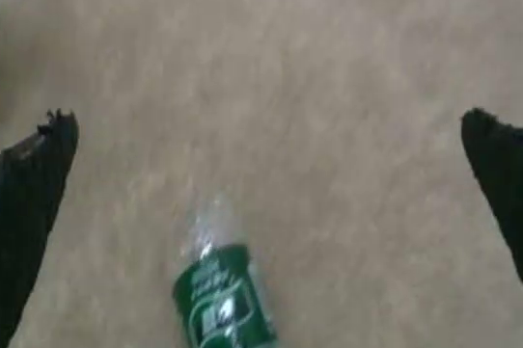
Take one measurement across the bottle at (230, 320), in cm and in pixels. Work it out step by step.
Actual size ≈ 5.5 cm
Endpoints: (184, 332), (269, 311)
Apparent size = sqrt((269 - 184)^2 + (332 - 311)^2) = 88 px
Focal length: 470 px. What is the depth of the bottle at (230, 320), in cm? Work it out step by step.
Distance = focal length * actual size / apparent size = 470 * 5.5 / 88 = 29.4 cm
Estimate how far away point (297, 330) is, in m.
0.35
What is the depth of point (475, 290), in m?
0.36
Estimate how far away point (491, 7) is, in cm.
50.6
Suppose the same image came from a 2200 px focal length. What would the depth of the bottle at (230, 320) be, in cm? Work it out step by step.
Distance = focal length * actual size / apparent size = 2200 * 5.5 / 88 = 137.5 cm
